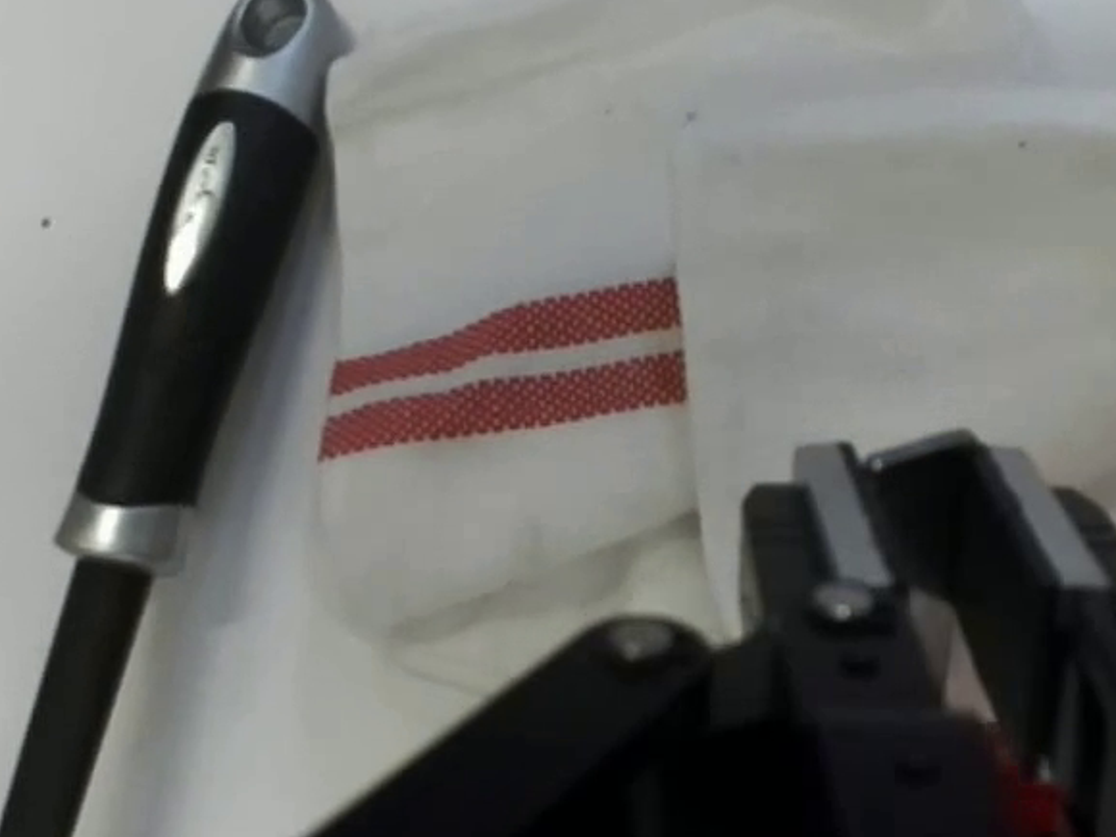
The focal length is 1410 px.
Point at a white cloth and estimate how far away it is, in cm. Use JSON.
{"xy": [747, 228], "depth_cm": 23.5}
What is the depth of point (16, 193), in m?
0.321
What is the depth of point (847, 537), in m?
0.145
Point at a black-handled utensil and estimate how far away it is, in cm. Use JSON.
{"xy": [251, 147], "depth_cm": 28.3}
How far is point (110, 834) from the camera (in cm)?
29.2
